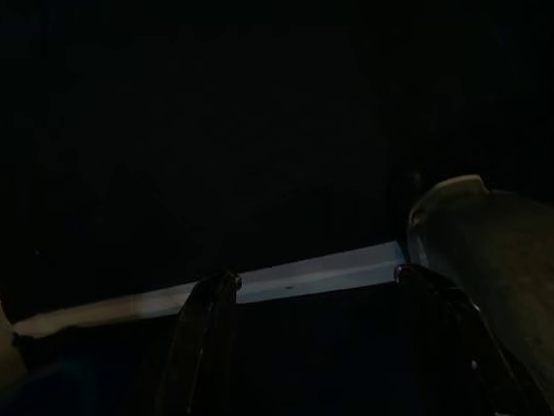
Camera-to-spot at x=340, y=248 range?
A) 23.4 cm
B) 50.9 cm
B
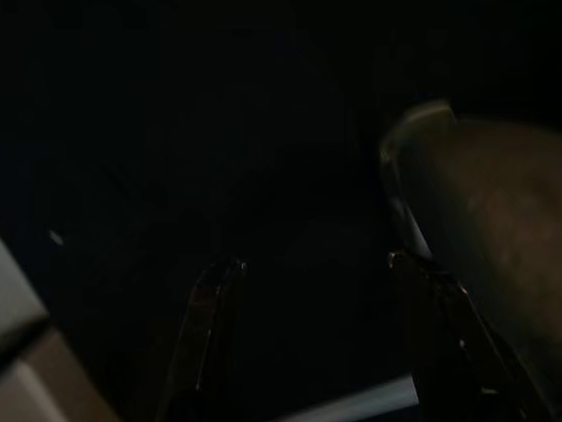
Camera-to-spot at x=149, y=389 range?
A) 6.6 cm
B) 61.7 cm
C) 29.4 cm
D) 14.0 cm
A
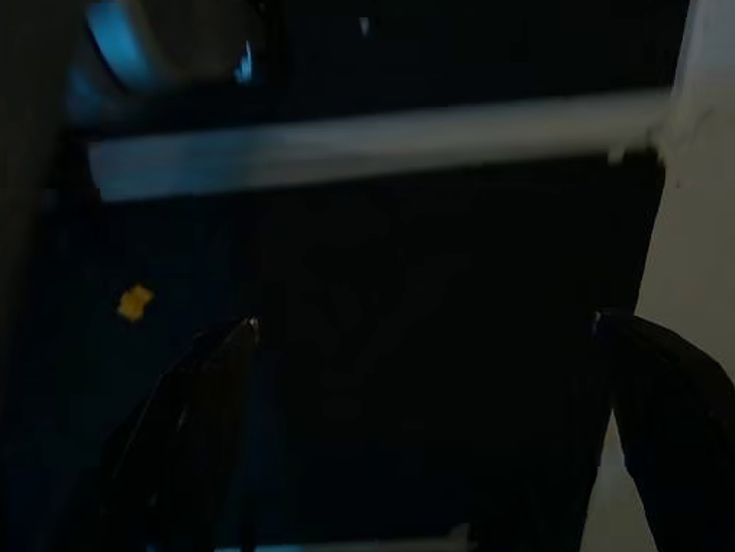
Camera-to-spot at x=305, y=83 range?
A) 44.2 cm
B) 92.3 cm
A
